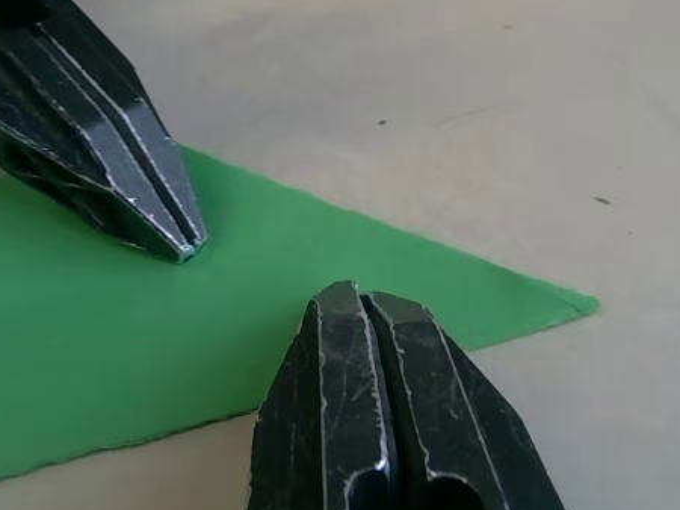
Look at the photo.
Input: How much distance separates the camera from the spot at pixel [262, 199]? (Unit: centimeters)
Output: approx. 13 cm
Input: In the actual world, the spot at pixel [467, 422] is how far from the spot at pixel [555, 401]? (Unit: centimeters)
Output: approx. 4 cm
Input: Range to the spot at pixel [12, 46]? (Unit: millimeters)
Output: approx. 105 mm
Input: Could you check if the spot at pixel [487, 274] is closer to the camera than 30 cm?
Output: yep
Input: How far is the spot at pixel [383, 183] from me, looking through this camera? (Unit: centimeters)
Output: approx. 13 cm
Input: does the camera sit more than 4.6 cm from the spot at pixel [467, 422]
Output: yep
